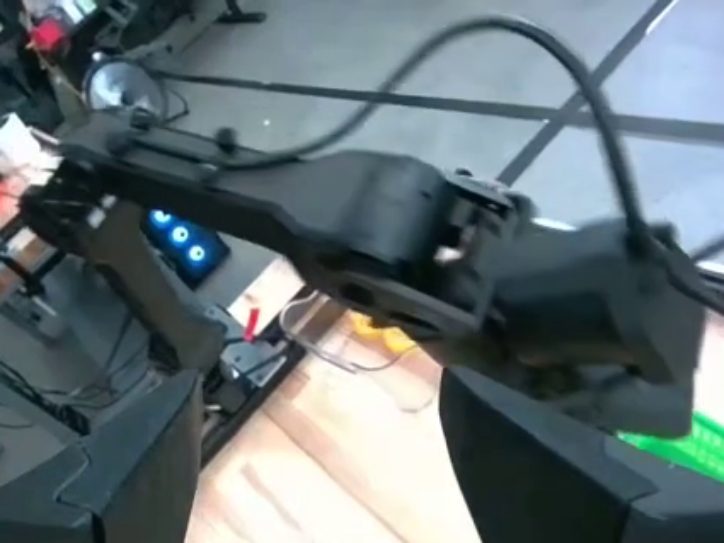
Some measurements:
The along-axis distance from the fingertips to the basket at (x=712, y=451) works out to twenty-five centimetres.
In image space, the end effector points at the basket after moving down.
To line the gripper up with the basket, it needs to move thirty-one centimetres right.
